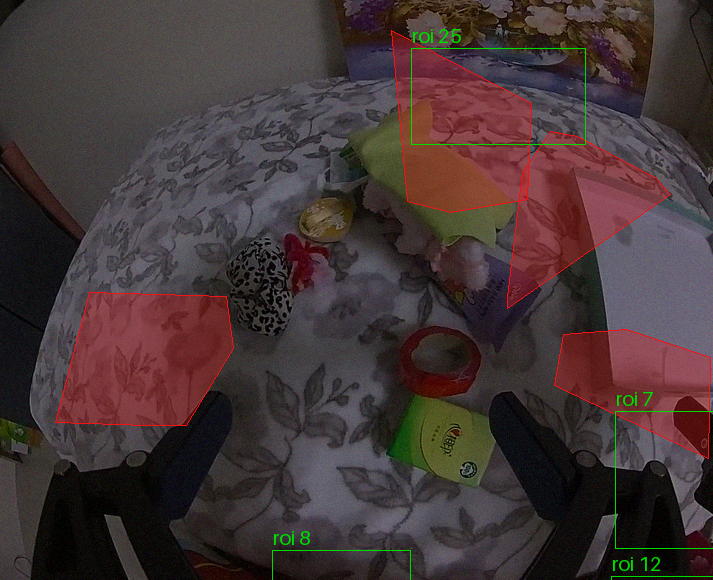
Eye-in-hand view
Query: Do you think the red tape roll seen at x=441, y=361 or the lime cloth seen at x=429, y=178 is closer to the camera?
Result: The lime cloth.
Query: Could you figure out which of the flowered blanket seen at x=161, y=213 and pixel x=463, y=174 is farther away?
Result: The flowered blanket seen at x=161, y=213.
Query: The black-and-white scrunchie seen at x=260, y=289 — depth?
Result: Roughly 23.4 cm.
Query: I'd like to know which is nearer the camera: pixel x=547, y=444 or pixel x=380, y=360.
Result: Pixel x=547, y=444.
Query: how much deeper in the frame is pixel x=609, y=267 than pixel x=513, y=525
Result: Roughly 7.5 cm.
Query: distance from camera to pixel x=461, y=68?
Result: Roughly 40.4 cm.
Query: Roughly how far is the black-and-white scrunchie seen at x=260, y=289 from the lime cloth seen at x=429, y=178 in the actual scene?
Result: Roughly 15.0 cm.
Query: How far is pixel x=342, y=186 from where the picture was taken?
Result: Roughly 25.9 cm.
